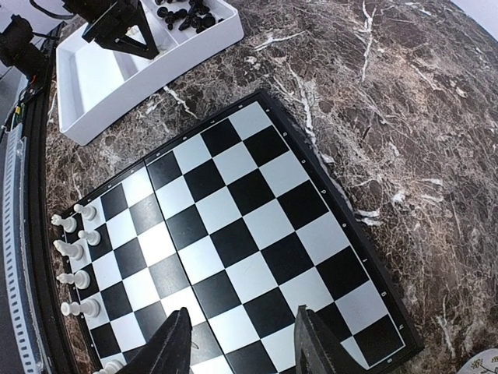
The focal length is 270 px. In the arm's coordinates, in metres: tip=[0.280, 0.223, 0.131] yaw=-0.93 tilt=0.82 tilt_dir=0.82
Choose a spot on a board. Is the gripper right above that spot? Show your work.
Board: pixel (229, 226)
Where the gripper would land: (269, 303)
Offset right in the image ~ -0.033 m
Offset up in the image ~ 0.062 m
Image right, in the arm's axes = (cos(yaw), sin(yaw)) = (cos(-0.93), sin(-0.93)) = (0.598, -0.802)
Image up, in the arm's axes = (-sin(yaw), cos(yaw)) = (0.802, 0.598)
Move = offset right * image right + offset up * image up = -0.033 * (0.598, -0.802) + 0.062 * (0.802, 0.598) = (0.030, 0.064) m
Goal = tip + move = (0.280, 0.223) + (0.030, 0.064) = (0.310, 0.287) m
Length of the move = sqrt(0.030**2 + 0.064**2) = 0.071 m
Lined up (within 0.02 m)? 0.071 >= 0.02, so no
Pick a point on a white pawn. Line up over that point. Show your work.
White pawn: pixel (70, 224)
Where the gripper would land: (269, 303)
Offset right in the image ~ -0.213 m
Offset up in the image ~ 0.066 m
Image right, in the arm's axes = (cos(yaw), sin(yaw)) = (cos(-0.93), sin(-0.93)) = (0.598, -0.802)
Image up, in the arm's axes = (-sin(yaw), cos(yaw)) = (0.802, 0.598)
Move = offset right * image right + offset up * image up = -0.213 * (0.598, -0.802) + 0.066 * (0.802, 0.598) = (-0.074, 0.210) m
Goal = tip + move = (0.280, 0.223) + (-0.074, 0.210) = (0.206, 0.433) m
Length of the move = sqrt((-0.074)**2 + 0.210**2) = 0.223 m
Lined up already (within 0.02 m)? 0.223 >= 0.02, so no
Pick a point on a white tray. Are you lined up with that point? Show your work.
White tray: pixel (103, 83)
Where the gripper would land: (269, 303)
Offset right in the image ~ -0.239 m
Offset up in the image ~ 0.284 m
Image right, in the arm's axes = (cos(yaw), sin(yaw)) = (cos(-0.93), sin(-0.93)) = (0.598, -0.802)
Image up, in the arm's axes = (-sin(yaw), cos(yaw)) = (0.802, 0.598)
Move = offset right * image right + offset up * image up = -0.239 * (0.598, -0.802) + 0.284 * (0.802, 0.598) = (0.085, 0.362) m
Goal = tip + move = (0.280, 0.223) + (0.085, 0.362) = (0.365, 0.585) m
Length of the move = sqrt(0.085**2 + 0.362**2) = 0.372 m
Lined up (within 0.02 m)? 0.372 >= 0.02, so no
